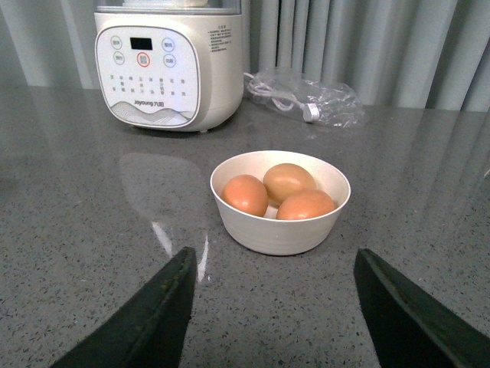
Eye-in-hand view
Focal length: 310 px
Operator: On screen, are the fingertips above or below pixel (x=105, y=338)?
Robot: Above.
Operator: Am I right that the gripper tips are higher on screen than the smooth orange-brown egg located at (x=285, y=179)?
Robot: No.
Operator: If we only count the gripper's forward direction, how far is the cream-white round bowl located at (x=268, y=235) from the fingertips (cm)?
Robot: 10.5 cm.
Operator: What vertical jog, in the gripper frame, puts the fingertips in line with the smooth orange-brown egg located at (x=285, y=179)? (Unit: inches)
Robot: Down by 2.6 in.
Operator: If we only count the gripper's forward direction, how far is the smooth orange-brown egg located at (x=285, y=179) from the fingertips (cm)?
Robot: 17.2 cm.
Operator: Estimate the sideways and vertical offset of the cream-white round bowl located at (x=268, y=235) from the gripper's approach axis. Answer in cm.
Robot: Right by 0.9 cm, down by 7.7 cm.
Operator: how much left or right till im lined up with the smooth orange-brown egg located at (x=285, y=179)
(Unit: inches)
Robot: Right by 1.1 in.
